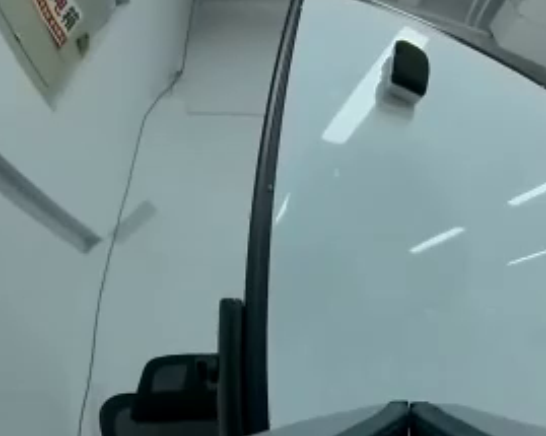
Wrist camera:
The camera is separated from the spot at pixel (342, 388) by twenty-five centimetres.
distance from the spot at pixel (406, 234) to the spot at pixel (165, 246) is roughly one hundred eight centimetres
From the look of it, the spot at pixel (473, 27) is one hundred sixty-six centimetres from the camera.
The photo places the spot at pixel (169, 193) at a depth of one hundred thirty-four centimetres.
